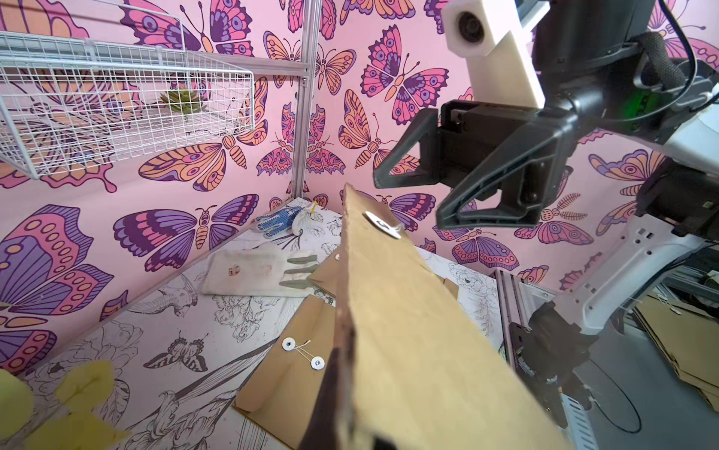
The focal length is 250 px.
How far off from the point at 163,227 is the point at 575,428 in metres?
0.868

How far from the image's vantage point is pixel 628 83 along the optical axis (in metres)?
0.205

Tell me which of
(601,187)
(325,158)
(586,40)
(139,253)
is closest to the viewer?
(586,40)

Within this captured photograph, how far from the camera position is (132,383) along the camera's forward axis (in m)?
0.386

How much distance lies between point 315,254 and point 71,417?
0.520 m

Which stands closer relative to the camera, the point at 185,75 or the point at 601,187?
the point at 185,75

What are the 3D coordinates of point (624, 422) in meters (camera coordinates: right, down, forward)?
(0.525, 0.358, 0.479)

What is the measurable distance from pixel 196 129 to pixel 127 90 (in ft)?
0.472

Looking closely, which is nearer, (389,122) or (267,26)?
(267,26)

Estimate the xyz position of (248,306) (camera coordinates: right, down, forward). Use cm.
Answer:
(-21.0, 17.0, 53.2)

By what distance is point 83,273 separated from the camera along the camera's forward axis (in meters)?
0.420

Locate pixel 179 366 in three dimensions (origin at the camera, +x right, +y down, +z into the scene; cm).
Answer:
(-27.7, 22.5, 41.7)

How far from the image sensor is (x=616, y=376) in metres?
0.559

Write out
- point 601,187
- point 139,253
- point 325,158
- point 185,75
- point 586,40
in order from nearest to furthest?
point 586,40 → point 185,75 → point 139,253 → point 601,187 → point 325,158

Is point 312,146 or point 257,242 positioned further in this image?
point 312,146

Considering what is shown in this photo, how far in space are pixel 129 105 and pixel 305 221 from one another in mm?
504

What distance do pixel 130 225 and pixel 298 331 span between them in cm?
36.4

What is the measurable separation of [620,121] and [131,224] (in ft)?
2.254

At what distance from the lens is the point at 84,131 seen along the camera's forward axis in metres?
0.368

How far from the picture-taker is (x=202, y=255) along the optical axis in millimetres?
649

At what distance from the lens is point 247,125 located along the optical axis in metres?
0.662

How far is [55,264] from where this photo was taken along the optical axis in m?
0.383

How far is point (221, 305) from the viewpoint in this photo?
0.522 metres
